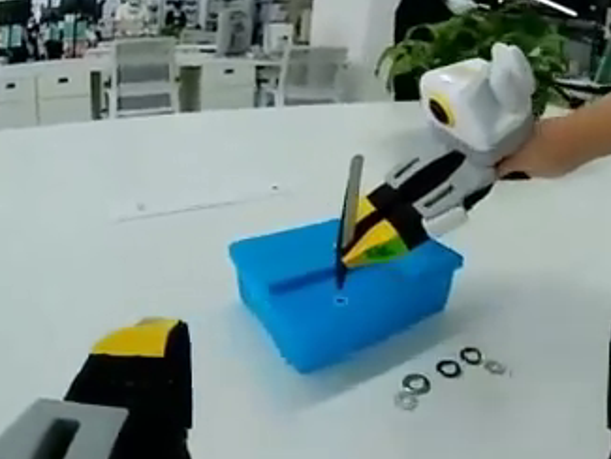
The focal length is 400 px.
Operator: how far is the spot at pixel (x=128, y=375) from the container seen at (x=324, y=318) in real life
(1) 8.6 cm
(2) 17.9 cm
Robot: 2
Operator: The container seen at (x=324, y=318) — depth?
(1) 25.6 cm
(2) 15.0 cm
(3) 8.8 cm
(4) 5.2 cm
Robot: 1
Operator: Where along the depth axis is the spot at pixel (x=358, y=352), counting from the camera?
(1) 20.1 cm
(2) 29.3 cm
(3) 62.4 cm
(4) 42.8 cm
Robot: 2
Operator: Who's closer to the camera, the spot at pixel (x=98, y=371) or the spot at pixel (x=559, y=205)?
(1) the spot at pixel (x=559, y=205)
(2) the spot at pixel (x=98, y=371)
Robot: 2
